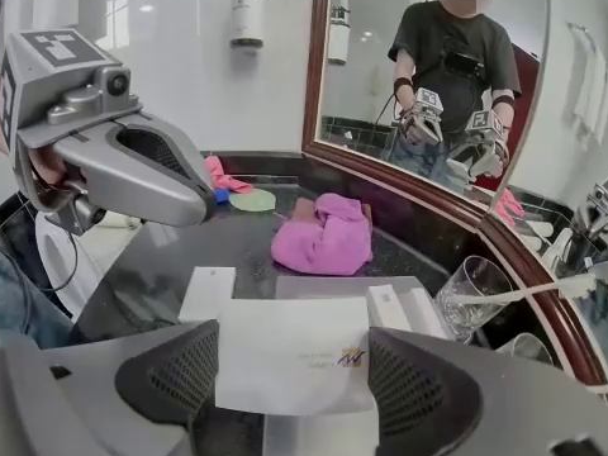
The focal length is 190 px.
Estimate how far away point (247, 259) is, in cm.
30.3
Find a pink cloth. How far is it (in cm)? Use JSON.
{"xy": [329, 245], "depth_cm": 27.5}
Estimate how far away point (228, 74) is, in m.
0.331
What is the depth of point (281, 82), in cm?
34.6
